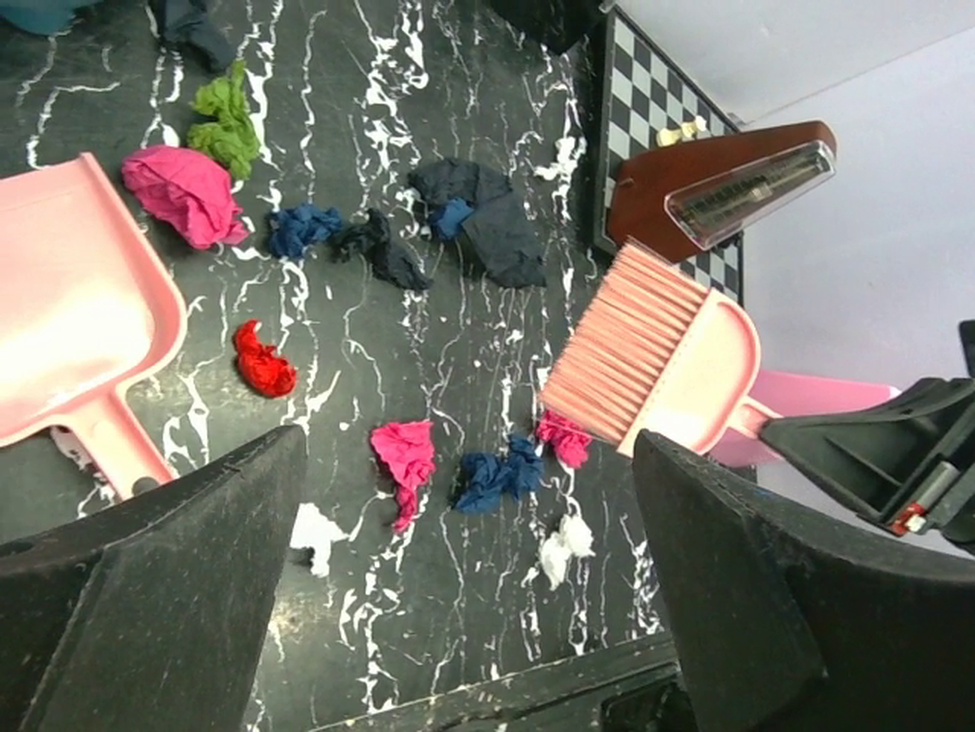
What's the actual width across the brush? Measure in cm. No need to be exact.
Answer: 13
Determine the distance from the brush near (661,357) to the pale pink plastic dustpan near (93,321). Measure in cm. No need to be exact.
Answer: 34
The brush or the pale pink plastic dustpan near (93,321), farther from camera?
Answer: brush
